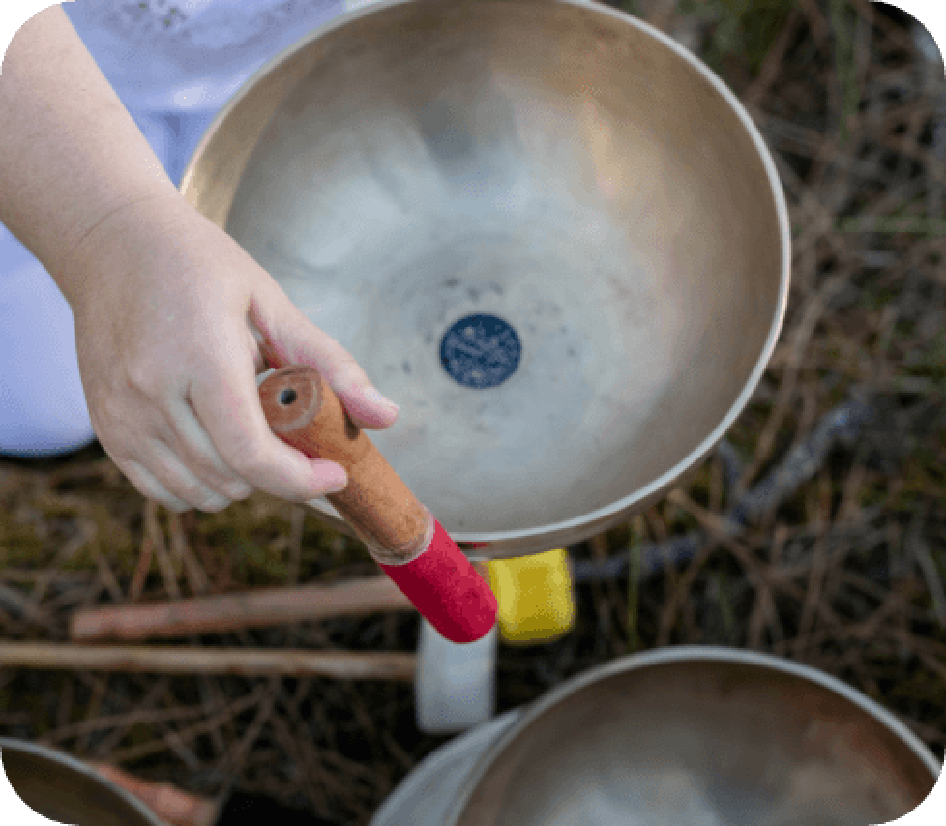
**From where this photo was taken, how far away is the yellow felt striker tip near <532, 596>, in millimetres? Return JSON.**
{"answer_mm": 754}

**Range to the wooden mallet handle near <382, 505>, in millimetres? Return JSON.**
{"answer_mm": 441}

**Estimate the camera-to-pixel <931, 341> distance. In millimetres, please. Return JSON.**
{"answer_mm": 926}

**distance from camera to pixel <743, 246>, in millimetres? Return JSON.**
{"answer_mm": 510}

